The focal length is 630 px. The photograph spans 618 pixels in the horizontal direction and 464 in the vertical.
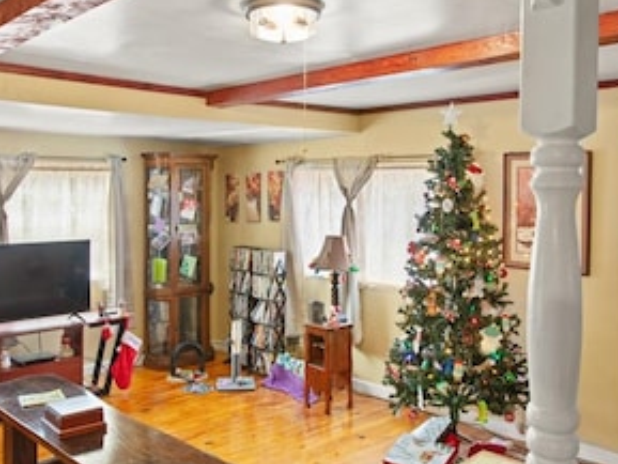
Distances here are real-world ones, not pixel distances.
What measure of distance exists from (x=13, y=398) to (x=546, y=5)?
3.37m

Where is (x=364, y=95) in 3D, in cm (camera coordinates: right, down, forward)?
(36, -90, 417)

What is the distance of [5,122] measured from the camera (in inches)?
174

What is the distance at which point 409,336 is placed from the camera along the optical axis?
3860 millimetres

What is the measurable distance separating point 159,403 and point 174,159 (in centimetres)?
219

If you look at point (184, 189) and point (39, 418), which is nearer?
point (39, 418)

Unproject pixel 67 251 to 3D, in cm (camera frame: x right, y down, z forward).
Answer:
(-194, 16, 498)

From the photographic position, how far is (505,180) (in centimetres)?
426

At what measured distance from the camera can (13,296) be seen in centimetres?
470

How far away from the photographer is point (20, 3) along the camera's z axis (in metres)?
2.02

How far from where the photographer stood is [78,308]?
198 inches

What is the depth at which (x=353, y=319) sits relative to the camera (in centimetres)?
507

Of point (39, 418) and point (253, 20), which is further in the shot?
point (39, 418)

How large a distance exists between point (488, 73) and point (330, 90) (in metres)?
0.92

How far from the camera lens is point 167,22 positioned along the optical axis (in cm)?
247

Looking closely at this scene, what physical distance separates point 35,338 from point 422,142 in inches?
136

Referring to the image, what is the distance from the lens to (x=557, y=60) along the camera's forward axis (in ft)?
3.13

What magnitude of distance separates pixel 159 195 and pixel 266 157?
106cm

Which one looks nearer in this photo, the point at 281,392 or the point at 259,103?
the point at 259,103

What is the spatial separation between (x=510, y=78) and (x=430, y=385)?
5.94 ft

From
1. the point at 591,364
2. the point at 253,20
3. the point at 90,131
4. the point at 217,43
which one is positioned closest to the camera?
the point at 253,20

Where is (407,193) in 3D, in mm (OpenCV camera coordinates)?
(747, -293, 4869)

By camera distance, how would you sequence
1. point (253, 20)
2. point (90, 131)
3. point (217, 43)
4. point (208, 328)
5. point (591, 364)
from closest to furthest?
point (253, 20), point (217, 43), point (591, 364), point (90, 131), point (208, 328)
